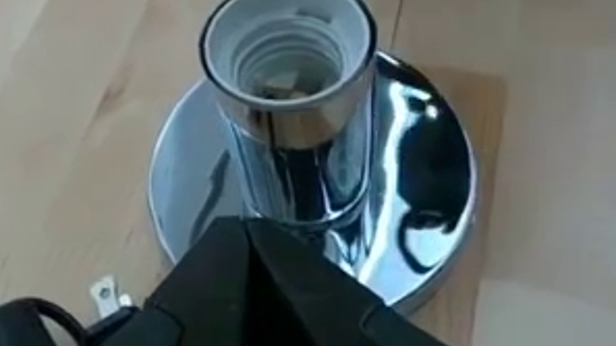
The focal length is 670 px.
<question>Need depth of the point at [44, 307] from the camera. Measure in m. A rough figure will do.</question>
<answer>0.19</answer>
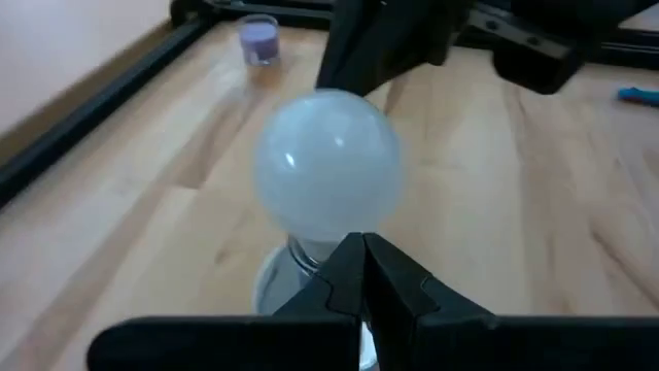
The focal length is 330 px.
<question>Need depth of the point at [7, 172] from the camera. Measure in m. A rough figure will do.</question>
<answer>0.28</answer>
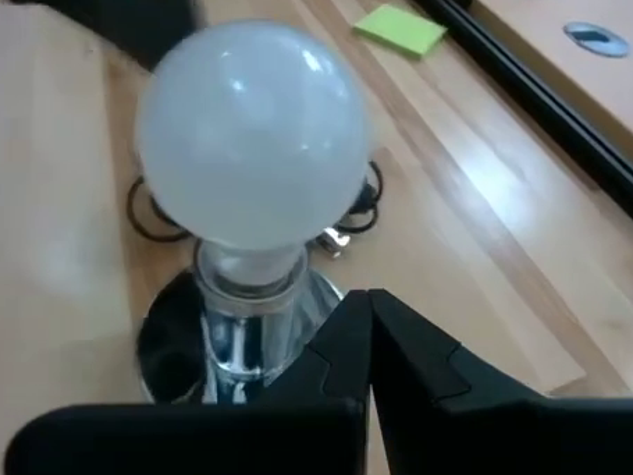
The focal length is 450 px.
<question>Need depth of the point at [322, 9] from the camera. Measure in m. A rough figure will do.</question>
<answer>0.46</answer>
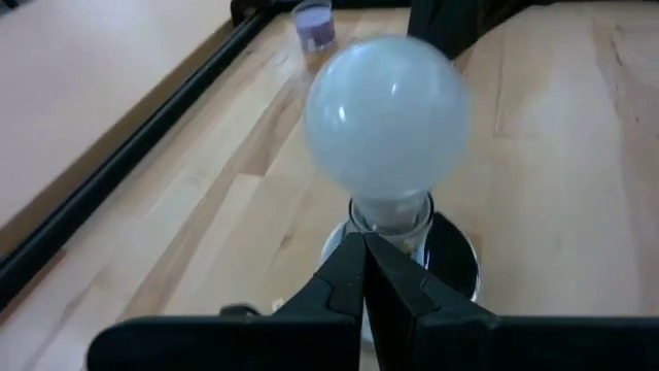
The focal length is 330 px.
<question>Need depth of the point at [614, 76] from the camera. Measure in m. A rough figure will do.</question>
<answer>0.30</answer>
